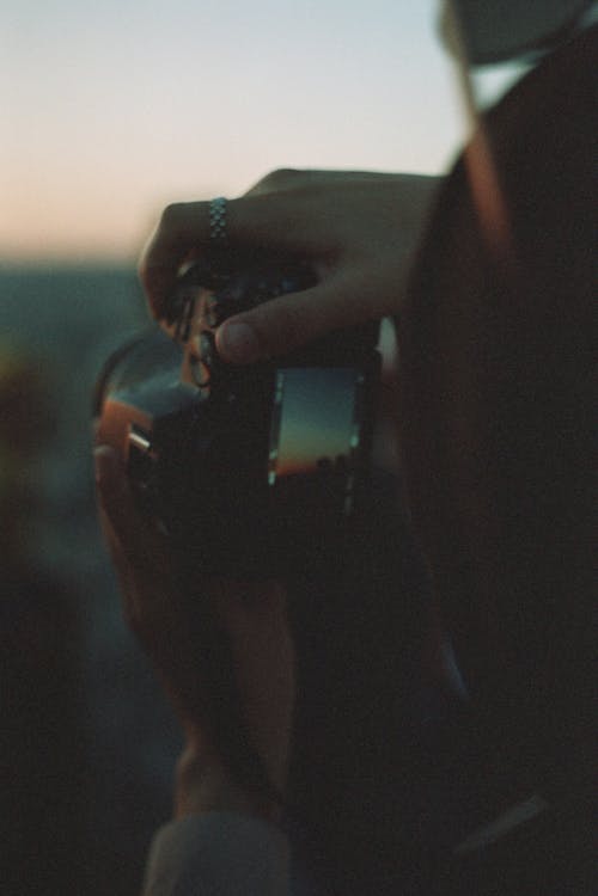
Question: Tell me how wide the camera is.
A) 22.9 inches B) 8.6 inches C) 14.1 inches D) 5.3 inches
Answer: D

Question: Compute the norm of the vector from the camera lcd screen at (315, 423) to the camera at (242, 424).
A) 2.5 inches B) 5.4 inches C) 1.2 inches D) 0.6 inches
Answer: C

